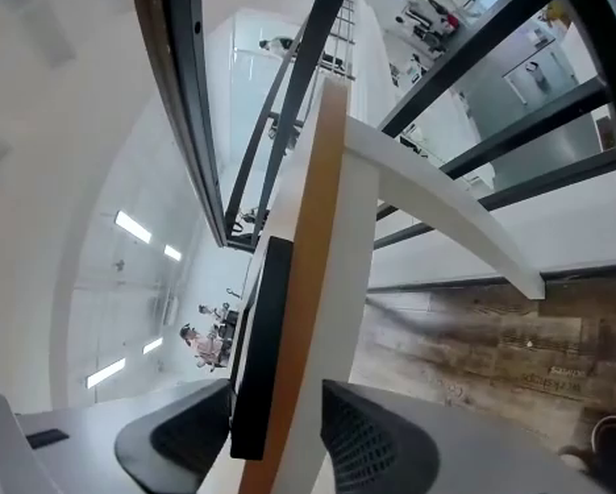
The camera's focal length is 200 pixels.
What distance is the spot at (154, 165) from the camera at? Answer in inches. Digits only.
159.6
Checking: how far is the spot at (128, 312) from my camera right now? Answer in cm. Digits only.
336.6
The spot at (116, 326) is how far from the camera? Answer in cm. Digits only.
290.2
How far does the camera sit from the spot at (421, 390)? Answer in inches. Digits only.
29.3
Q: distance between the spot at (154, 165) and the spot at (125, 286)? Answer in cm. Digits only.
308.9
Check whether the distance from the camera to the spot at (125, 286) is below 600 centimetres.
yes
